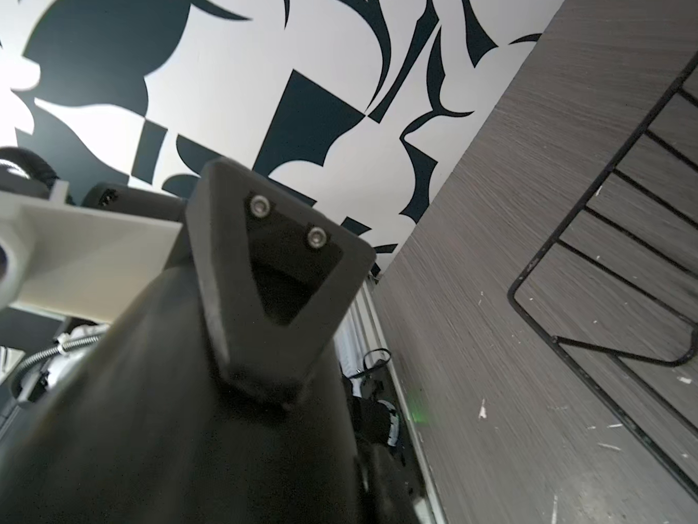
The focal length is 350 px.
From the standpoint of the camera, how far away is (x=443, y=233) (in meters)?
0.55

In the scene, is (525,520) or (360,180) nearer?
(525,520)

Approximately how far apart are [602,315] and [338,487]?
1.109ft

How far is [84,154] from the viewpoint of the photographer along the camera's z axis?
0.54 m

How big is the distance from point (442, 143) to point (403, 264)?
0.22 m

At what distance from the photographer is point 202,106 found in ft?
1.75

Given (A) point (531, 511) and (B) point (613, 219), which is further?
(B) point (613, 219)

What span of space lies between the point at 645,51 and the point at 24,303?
1.719 feet

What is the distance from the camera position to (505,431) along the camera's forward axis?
0.36 metres

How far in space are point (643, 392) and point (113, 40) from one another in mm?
699

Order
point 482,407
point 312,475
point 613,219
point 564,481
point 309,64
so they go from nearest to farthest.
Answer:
point 312,475 < point 564,481 < point 613,219 < point 482,407 < point 309,64

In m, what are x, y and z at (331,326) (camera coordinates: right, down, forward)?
(-0.004, 0.014, 0.081)

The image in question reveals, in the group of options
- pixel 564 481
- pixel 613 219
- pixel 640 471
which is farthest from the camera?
pixel 613 219

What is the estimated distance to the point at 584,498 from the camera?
283 mm

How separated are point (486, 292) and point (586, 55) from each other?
0.944ft

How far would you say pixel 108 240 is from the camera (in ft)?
0.42

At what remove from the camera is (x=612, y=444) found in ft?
0.91

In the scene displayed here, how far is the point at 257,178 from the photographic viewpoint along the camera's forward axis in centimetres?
10.0

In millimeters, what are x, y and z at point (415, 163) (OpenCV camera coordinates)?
(120, -170, 647)

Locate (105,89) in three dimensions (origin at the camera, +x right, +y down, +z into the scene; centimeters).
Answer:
(-35.6, -23.6, 50.1)

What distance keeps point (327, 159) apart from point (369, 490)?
58.4 cm

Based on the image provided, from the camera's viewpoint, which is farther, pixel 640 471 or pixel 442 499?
pixel 442 499

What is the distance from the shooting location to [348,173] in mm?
636
